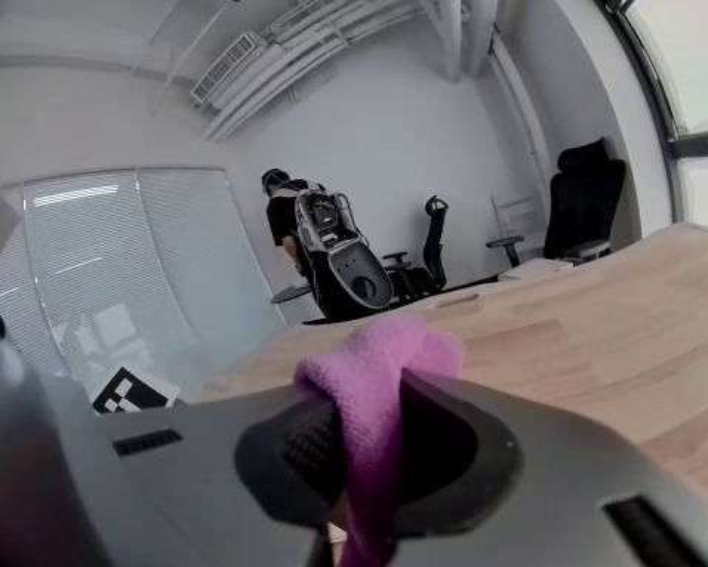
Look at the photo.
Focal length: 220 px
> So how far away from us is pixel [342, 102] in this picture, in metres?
Maybe 1.868 metres.
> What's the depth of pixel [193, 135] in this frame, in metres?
Roughly 2.008 metres.
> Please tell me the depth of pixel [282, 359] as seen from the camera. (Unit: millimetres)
608 millimetres or so.
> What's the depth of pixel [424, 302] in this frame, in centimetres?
Approximately 58.1 centimetres.
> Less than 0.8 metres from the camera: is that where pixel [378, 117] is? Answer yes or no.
no
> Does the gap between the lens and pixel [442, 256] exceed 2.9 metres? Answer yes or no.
no
